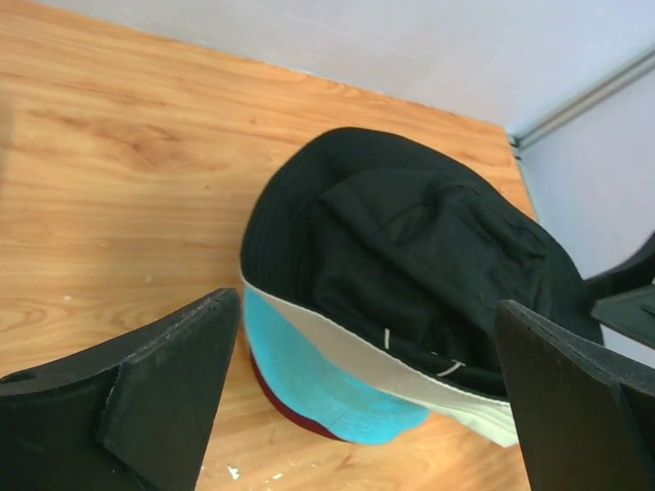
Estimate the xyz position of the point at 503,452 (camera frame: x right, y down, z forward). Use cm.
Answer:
(23.2, 27.4, 55.8)

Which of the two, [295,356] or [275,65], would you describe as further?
[275,65]

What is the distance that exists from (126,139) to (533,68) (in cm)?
62.6

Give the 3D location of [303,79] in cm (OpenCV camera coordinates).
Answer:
(-3.2, -23.2, 62.2)

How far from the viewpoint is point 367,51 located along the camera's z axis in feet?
2.000

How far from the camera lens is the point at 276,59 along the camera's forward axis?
23.51 inches

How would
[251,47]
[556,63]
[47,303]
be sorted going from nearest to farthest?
1. [47,303]
2. [251,47]
3. [556,63]

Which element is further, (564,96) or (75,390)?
(564,96)

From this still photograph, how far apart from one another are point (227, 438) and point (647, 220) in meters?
0.756

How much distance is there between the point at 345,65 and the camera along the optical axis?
0.630 metres

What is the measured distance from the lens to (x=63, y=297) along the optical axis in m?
0.386

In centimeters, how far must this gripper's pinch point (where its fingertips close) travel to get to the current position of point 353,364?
9.9

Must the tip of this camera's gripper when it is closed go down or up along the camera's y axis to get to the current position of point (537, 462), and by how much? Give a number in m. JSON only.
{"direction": "down", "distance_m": 0.034}

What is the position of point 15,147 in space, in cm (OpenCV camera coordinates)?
(-27.2, -8.5, 41.0)

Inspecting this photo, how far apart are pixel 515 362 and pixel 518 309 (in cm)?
1.5

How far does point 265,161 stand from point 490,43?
0.381 m

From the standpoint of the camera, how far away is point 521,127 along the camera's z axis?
88.5 centimetres

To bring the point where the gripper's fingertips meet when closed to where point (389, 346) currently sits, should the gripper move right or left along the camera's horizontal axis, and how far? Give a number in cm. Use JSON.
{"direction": "right", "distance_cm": 2.3}

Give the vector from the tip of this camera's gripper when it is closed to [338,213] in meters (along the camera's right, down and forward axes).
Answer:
(-0.006, -0.040, 0.132)

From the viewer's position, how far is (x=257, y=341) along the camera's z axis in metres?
0.366

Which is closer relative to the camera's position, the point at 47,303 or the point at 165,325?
the point at 165,325

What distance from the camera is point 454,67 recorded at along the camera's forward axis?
669 mm

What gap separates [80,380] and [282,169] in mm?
253

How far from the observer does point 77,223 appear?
0.412 meters

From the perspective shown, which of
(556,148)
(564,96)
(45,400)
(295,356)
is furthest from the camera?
(556,148)

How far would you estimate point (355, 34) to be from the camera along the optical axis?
576mm

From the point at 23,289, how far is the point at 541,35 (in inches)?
28.08
